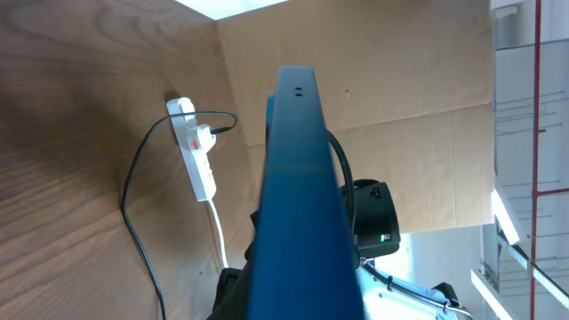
What distance separates pixel x=208, y=254 from the camera? Answer in centimetres.
Answer:
Pixel x=208, y=254 has a depth from the camera of 59.3 centimeters.
Which is closer to the camera if you compare pixel x=121, y=252 and pixel x=436, y=109?
Answer:
Of pixel x=121, y=252 and pixel x=436, y=109, the one in front from the camera's view is pixel x=121, y=252.
How far from pixel x=542, y=261 is pixel x=433, y=136? Answer in centimetres.
Answer:
Pixel x=433, y=136 and pixel x=542, y=261 sit about 349.4 centimeters from each other.
